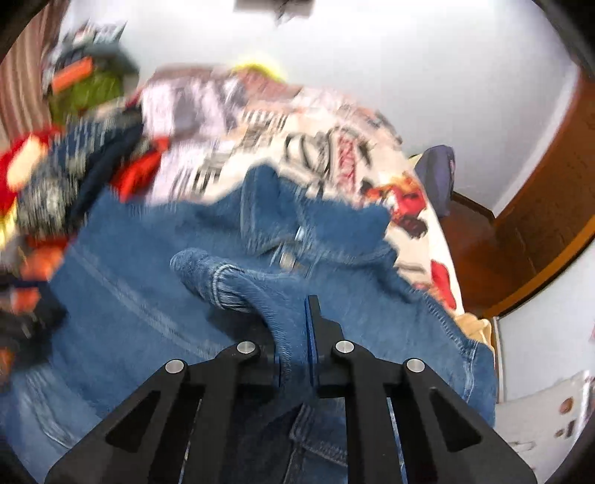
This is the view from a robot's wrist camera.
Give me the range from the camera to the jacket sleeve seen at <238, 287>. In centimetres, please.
The jacket sleeve seen at <238, 287> sits about 11.3 centimetres away.
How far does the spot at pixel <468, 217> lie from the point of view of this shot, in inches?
I'd estimate 54.2 inches.
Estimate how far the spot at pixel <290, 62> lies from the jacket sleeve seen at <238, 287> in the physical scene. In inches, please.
52.0 inches or so.
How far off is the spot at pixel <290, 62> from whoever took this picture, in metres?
I'd estimate 0.954 metres.
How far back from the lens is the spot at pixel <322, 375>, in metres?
It's about 0.069 metres away.
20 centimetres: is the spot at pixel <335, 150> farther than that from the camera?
Yes
